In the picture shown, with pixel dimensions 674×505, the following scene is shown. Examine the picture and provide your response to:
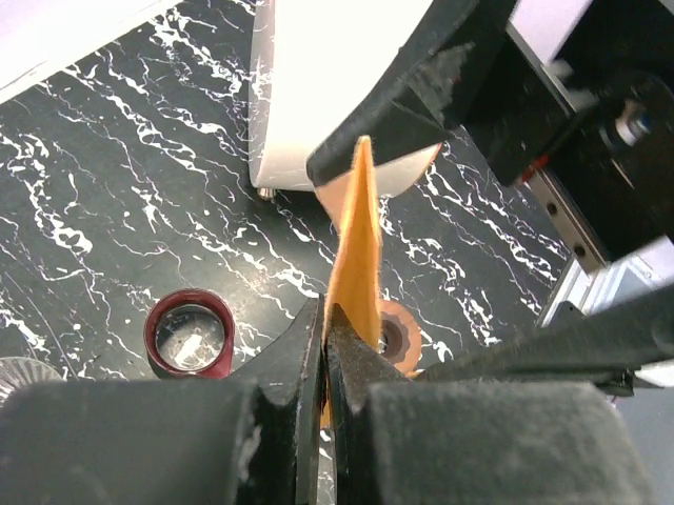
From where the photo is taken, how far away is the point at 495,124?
17.3 cm

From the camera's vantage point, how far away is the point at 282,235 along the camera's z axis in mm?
533

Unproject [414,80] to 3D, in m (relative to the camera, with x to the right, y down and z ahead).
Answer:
(0.030, -0.062, 0.147)

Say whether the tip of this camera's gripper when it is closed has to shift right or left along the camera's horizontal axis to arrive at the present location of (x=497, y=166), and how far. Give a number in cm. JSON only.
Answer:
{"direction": "right", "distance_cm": 7.6}

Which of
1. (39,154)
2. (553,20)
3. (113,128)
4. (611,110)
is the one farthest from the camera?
(553,20)

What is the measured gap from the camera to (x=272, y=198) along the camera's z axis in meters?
0.539

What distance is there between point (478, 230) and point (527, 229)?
9.6cm

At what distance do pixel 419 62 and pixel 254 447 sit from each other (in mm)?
141

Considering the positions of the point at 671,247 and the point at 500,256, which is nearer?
the point at 500,256

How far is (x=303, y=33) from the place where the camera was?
0.330 m

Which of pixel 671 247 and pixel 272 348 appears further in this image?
pixel 671 247

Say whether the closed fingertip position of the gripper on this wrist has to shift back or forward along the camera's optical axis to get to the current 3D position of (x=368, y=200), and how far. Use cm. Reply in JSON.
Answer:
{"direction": "back", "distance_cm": 3.9}

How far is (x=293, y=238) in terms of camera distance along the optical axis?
1.757 ft

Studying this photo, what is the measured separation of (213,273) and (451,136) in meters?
0.365

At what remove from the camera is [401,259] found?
574 millimetres

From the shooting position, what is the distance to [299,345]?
0.317 feet

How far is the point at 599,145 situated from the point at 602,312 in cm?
7.0

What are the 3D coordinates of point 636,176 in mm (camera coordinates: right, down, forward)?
(103, -26, 137)

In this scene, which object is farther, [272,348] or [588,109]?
[588,109]

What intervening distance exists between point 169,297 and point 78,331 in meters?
0.158

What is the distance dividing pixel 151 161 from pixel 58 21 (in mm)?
207

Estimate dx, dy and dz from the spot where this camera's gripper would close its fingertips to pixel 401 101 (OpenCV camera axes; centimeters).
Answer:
(2.9, -7.6, 0.4)

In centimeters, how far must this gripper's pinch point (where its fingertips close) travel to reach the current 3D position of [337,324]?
3.7

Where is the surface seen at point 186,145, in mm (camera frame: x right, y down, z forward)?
(-183, -141, 531)

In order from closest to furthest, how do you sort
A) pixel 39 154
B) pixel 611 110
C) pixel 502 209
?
1. pixel 611 110
2. pixel 39 154
3. pixel 502 209

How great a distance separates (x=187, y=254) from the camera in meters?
0.489

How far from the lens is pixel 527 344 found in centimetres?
11.9
